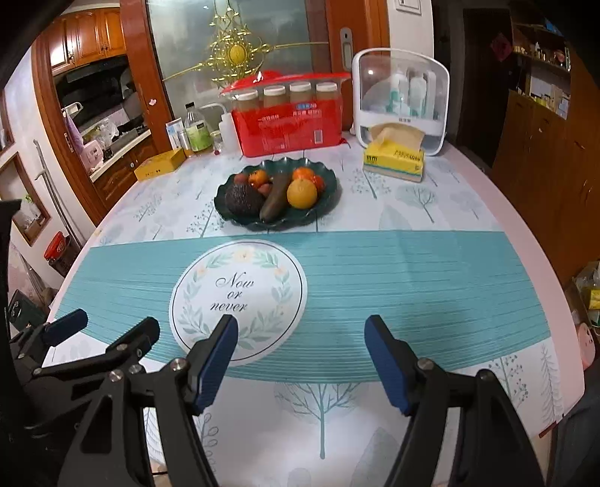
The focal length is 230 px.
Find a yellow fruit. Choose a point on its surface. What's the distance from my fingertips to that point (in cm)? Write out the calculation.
Where the fingertips would meet: at (303, 320), depth ≈ 12.9 cm
Yellow fruit: at (303, 190), depth ≈ 36.4 cm
Forward = object depth - fingertip depth = 36.4 - 12.9 = 23.5 cm
Right of the fingertips ≈ 0.2 cm
Down from the fingertips ≈ -14.8 cm
Total distance = √(forward² + right² + down²) = √(23.5² + 0.2² + (-14.8)²) = 27.8 cm
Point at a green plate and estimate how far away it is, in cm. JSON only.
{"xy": [292, 217], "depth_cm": 37.9}
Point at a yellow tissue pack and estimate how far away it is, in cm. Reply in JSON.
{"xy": [394, 153], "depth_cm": 42.7}
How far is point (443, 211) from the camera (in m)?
0.371
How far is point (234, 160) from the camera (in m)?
0.603
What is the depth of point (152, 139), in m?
1.468
